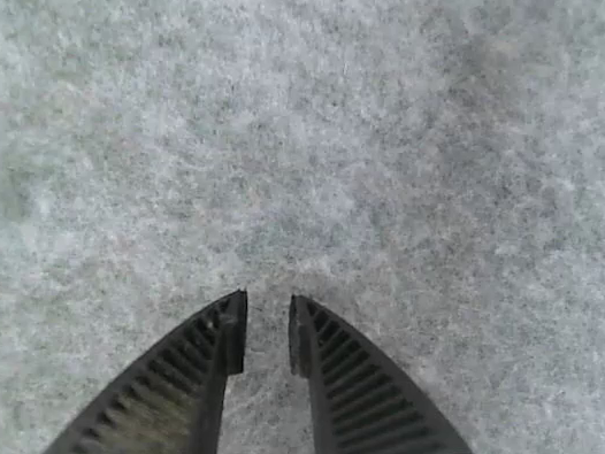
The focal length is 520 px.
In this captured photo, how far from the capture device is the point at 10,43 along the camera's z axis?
0.430 ft

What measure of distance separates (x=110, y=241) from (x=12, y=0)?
0.217ft

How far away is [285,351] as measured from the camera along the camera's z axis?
5.27 inches

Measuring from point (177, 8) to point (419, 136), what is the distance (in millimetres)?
73

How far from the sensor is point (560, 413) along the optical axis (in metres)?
0.143

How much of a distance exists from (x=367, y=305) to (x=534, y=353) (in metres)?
0.049

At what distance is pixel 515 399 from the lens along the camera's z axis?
142mm

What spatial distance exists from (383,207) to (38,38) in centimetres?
9.9

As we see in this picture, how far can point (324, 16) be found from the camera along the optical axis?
0.142 metres

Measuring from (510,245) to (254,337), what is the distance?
75 millimetres

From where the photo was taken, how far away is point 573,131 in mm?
149

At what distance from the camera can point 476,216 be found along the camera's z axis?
14.4cm

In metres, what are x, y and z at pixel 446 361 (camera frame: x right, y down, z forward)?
(0.039, 0.036, 0.140)

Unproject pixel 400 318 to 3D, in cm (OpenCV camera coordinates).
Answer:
(2.6, 2.5, 13.9)

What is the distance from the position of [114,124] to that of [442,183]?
88 millimetres

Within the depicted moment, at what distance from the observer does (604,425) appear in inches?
5.71

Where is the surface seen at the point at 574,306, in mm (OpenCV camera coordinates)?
(77, 22, 146)

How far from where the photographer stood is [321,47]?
0.464ft

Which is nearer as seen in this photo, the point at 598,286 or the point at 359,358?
the point at 359,358
